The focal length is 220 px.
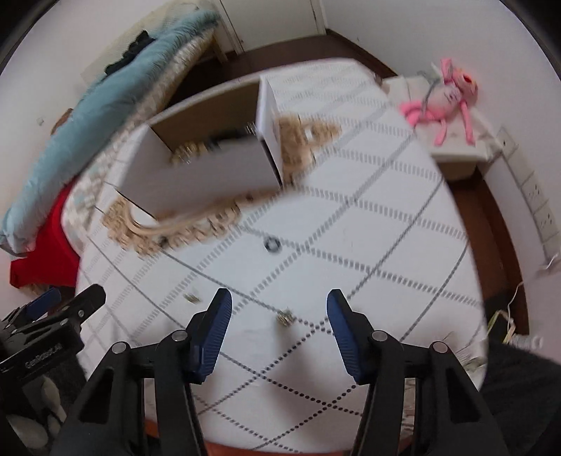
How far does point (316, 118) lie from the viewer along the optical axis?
0.245 m

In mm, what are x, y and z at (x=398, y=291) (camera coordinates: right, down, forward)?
(95, 42, 150)

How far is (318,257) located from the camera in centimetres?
17.9

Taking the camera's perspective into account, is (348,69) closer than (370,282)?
No

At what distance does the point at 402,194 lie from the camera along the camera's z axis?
179 millimetres

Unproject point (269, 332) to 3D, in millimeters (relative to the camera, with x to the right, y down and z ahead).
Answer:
(-7, 76, 165)

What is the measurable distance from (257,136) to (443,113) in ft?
2.364

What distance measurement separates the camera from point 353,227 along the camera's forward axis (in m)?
0.181

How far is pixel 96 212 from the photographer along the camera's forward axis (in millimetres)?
319

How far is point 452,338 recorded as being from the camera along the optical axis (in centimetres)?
12.0

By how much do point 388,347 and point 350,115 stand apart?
26.4 cm

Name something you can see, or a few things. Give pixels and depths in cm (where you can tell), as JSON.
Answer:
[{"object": "desk", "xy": [385, 218], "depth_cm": 17.6}, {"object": "dark ring", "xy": [272, 244]}]

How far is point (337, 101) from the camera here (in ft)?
0.822

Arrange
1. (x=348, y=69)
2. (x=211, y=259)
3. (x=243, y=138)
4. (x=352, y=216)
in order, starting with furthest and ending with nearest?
(x=348, y=69) → (x=243, y=138) → (x=211, y=259) → (x=352, y=216)

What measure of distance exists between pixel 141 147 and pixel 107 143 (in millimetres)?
380

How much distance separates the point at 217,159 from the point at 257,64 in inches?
69.32

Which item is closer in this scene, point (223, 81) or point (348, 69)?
point (348, 69)

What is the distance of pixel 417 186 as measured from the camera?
177 mm
